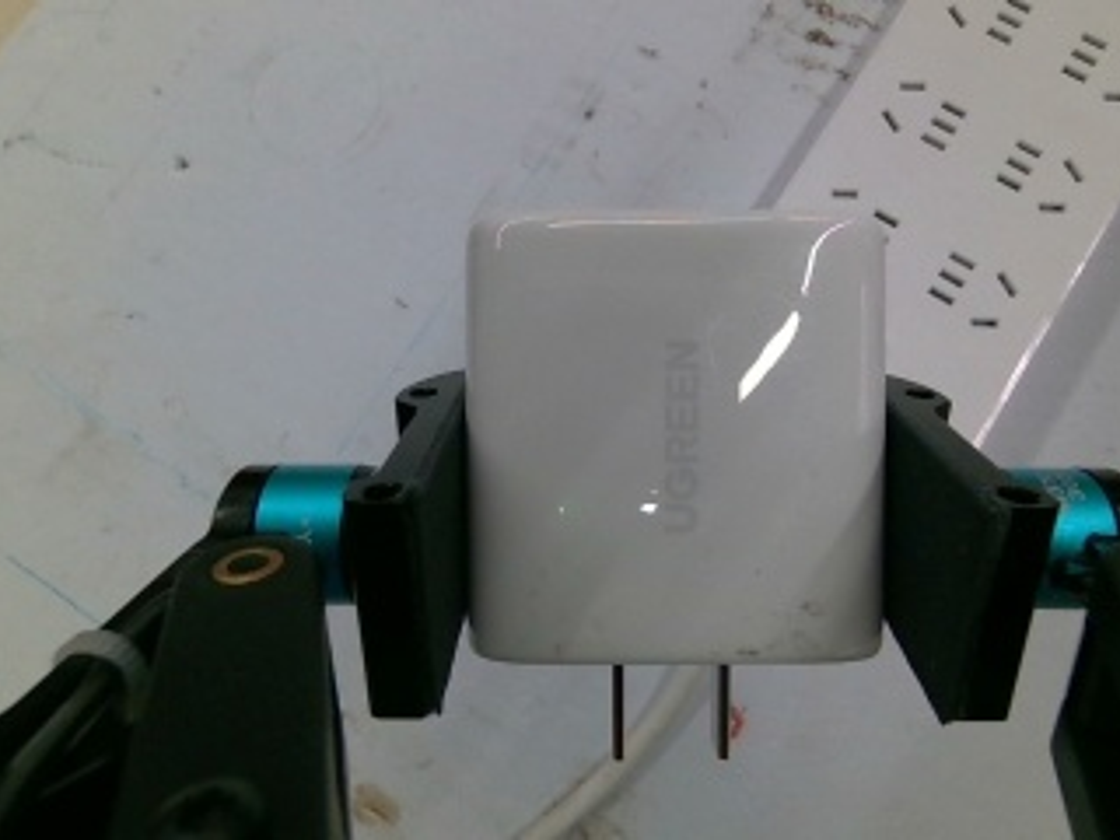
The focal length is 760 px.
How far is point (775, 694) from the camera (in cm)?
23.0
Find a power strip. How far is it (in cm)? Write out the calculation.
Location: (988, 138)
Opposite edges: (877, 56), (1112, 226)
Apparent span = sqrt((1112 - 877)**2 + (226 - 56)**2) = 290 px
Actual span ~ 8.7 cm
Depth = focal length * actual span / apparent span = 760 * 8.7 / 290 = 22.8 cm
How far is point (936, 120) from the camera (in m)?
0.231
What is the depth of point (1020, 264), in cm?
22.1
